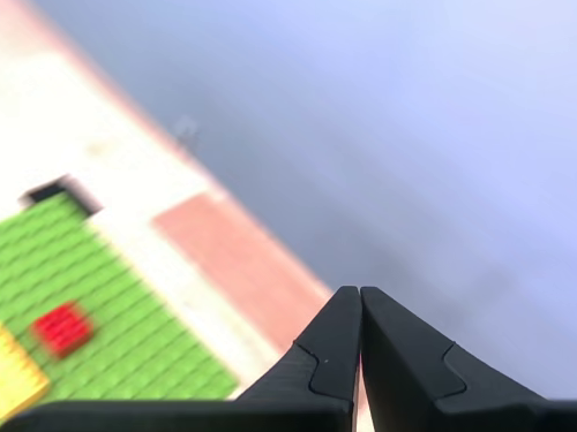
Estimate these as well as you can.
Which object lies further away from the lens, the surface at (x=60, y=270) or the surface at (x=384, y=206)? Answer: the surface at (x=384, y=206)
Which object lies further away from the lens, the surface at (x=190, y=131) or the surface at (x=487, y=331)? Answer: the surface at (x=190, y=131)
Which object lies further away from the lens, the surface at (x=544, y=363) or the surface at (x=485, y=373)? Answer: the surface at (x=544, y=363)
What distance is there between the surface at (x=152, y=217) and the surface at (x=485, y=373)? I need it in m. Answer: 0.459m
What distance separates the surface at (x=544, y=363) from the surface at (x=60, y=270)? I need it in m. Answer: 0.993m
Please tell me the depth of the surface at (x=152, y=217) as seen from the camera. I need it in m. Answer: 0.488m
